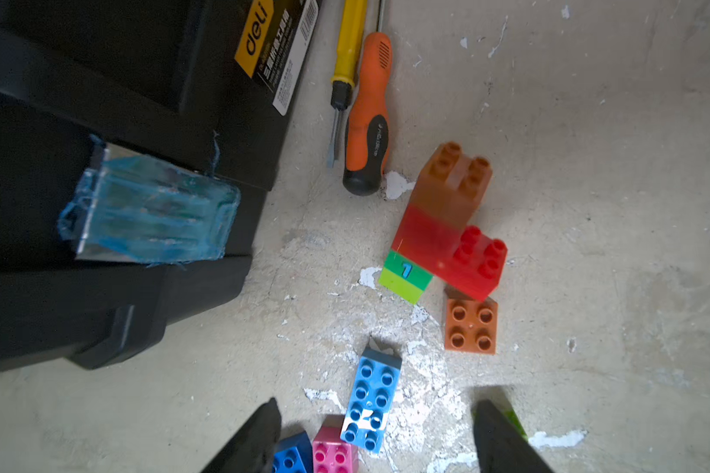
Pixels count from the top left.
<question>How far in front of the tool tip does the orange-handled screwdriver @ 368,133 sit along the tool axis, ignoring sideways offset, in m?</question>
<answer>~0.15 m.</answer>
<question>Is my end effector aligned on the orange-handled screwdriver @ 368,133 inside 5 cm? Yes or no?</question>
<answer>No.</answer>
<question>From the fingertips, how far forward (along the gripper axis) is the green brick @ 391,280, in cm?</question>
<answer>~11 cm.</answer>
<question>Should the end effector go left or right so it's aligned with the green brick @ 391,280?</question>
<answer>Right.</answer>
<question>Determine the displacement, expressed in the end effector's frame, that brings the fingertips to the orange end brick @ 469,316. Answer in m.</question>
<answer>Right: 0.06 m, down: 0.03 m and forward: 0.09 m.</answer>
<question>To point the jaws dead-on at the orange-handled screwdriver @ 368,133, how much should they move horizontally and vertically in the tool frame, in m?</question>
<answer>Left: 0.01 m and up: 0.07 m.</answer>
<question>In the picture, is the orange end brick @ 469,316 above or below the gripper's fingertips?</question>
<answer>Above.</answer>
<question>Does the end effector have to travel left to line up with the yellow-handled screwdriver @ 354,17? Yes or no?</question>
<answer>Yes.</answer>
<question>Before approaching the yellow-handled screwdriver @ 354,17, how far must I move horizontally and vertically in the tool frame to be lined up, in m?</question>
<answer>Left: 0.02 m and up: 0.14 m.</answer>
